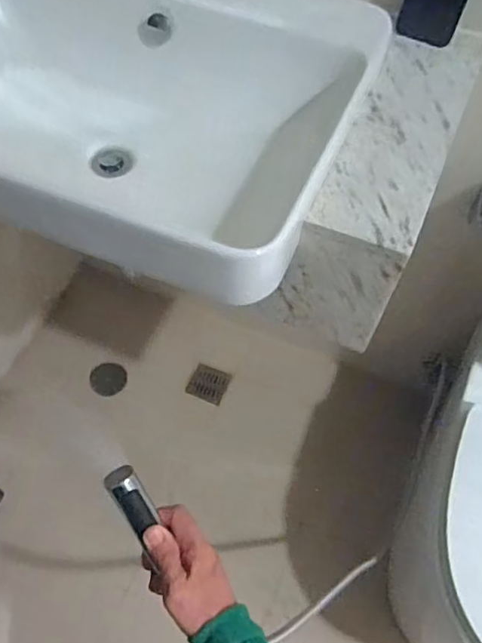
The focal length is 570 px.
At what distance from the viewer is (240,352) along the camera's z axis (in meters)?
1.57

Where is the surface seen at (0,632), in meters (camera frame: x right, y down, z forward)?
(-0.532, 0.686, 1.154)

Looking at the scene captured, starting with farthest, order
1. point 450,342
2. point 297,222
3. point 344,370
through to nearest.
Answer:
point 344,370
point 450,342
point 297,222

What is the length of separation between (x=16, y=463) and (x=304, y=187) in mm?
1021

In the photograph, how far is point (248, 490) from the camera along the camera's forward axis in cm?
138.2

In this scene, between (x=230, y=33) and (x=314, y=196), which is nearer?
(x=314, y=196)

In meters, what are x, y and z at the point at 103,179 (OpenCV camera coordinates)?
(-0.188, -0.190, 0.784)

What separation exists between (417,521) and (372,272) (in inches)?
30.74

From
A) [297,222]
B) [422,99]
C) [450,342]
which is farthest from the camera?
[450,342]

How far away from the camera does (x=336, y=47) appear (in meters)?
0.77

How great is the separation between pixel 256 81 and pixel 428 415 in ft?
2.67

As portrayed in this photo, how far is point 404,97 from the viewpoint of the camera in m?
0.75

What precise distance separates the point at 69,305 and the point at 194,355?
36.3 cm

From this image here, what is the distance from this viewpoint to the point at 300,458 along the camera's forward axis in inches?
55.72

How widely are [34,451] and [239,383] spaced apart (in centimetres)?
56.0

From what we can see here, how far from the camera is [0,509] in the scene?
1.25 m

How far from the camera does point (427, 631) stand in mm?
1153

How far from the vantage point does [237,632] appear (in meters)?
0.43

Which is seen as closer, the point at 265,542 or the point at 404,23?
the point at 404,23

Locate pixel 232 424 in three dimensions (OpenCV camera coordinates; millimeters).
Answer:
(-24, 277, 1481)

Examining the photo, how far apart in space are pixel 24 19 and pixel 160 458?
973 mm

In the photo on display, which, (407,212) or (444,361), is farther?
(444,361)

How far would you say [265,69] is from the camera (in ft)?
2.61
